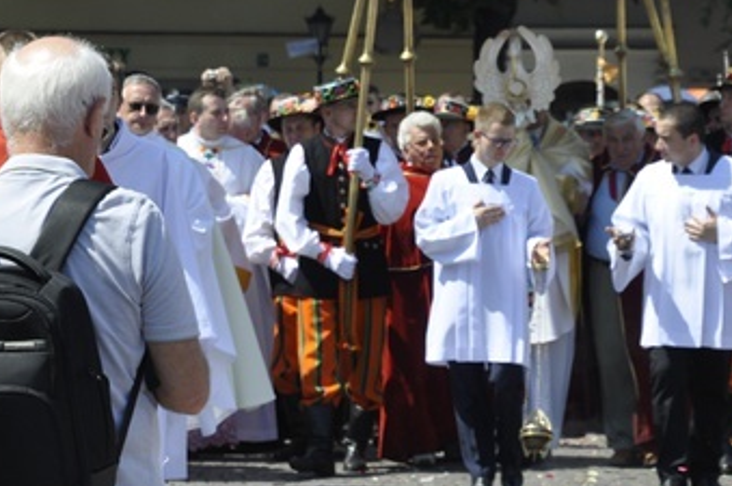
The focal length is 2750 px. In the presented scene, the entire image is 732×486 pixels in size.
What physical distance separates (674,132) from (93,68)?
8525 millimetres

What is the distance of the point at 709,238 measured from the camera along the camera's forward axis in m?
13.3

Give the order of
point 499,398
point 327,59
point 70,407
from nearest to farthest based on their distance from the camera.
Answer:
point 70,407, point 499,398, point 327,59

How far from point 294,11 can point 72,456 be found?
145 feet

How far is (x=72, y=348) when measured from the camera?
15.8 feet

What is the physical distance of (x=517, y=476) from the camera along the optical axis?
44.7 ft

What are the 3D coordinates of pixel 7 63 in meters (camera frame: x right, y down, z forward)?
(-0.66, -0.33, 5.11)

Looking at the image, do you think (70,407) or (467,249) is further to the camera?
(467,249)

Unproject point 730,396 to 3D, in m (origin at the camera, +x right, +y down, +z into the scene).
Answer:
(1.97, 0.83, 14.75)

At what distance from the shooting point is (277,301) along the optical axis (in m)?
15.4

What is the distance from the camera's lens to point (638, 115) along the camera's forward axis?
15.8m

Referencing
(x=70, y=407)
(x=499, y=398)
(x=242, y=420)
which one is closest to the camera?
(x=70, y=407)

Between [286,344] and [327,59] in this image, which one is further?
[327,59]

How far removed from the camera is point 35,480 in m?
4.82

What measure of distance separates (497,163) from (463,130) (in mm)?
2514

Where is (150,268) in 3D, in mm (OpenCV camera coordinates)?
(-392, 47, 5014)

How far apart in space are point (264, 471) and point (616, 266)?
267 cm

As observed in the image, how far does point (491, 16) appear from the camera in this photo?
4312cm

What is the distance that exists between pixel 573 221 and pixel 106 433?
1100 centimetres

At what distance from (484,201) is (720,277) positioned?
141cm

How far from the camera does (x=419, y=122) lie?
15.2 meters

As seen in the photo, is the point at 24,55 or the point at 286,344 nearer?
the point at 24,55

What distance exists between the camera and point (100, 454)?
16.0 feet
